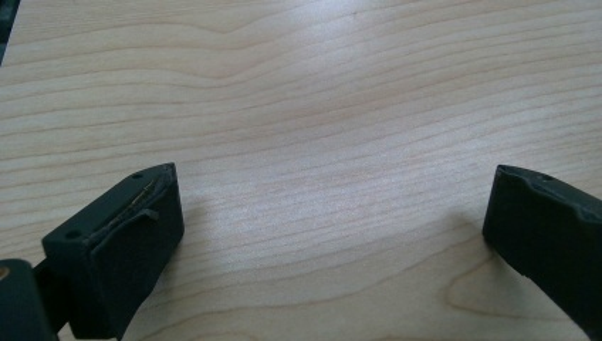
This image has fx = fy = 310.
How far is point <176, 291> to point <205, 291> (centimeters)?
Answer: It's about 0.9 centimeters.
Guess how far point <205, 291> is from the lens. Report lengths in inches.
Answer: That's 3.6 inches.
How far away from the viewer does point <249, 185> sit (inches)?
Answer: The camera is 4.1 inches from point <249, 185>.
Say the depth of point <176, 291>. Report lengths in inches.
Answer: 3.6 inches, roughly.
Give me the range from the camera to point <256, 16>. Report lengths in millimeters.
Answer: 135 millimeters from the camera.
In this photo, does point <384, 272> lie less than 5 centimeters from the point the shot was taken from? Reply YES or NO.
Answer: NO
